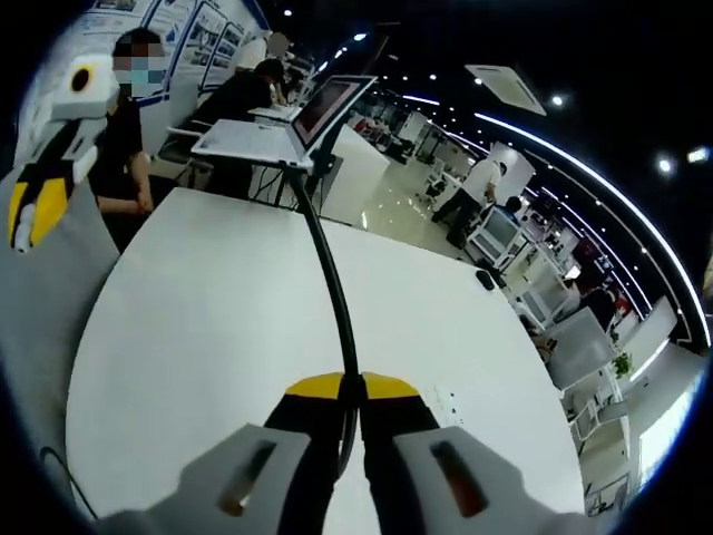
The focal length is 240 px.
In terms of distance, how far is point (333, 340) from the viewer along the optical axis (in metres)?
0.357

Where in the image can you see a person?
[128, 124]

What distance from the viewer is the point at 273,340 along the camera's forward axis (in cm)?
31.0

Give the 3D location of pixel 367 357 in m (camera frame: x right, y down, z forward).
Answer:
(0.018, 0.143, 0.360)

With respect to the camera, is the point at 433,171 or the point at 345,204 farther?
the point at 433,171

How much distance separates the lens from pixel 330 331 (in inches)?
14.49

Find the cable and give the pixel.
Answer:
(329, 269)

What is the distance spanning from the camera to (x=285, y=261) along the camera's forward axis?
441 millimetres

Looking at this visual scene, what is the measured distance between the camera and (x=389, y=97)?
4.448 m

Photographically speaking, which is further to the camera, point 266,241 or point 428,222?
point 428,222

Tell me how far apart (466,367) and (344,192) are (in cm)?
178.3

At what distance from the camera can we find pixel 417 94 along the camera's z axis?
4259 millimetres

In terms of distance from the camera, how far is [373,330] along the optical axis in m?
0.410

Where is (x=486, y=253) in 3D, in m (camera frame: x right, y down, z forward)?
(1.393, -0.162, 2.232)

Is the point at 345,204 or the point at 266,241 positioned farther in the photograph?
the point at 345,204

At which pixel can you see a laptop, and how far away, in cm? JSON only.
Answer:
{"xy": [263, 140], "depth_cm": 49.3}

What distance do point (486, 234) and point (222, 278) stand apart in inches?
99.65

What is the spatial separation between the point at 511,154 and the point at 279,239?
599.1 cm

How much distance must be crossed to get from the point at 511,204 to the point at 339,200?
197.5 cm

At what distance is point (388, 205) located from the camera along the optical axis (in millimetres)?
3240
